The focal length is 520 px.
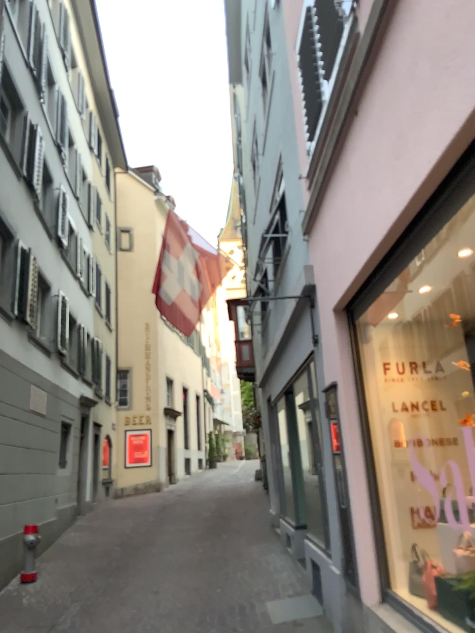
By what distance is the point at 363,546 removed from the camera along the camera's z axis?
12.1 feet

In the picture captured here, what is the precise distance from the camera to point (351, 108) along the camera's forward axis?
3.32 m

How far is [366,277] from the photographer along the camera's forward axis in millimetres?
3438

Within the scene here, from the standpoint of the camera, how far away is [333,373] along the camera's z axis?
4191 mm

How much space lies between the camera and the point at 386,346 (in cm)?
417

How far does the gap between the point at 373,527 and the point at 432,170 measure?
8.65 ft

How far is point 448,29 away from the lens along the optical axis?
6.49 feet

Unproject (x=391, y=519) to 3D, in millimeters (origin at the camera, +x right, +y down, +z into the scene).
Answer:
(1121, 1505, 3818)

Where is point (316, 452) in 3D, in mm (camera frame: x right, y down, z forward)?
(741, 1306, 4918)

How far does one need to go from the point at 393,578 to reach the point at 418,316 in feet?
6.31

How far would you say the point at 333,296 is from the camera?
388 centimetres

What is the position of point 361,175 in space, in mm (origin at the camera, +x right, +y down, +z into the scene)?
(762, -864, 3221)

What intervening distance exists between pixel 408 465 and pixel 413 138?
2.48 m

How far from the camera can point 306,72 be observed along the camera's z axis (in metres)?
4.11

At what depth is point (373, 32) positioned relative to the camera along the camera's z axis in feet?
9.09
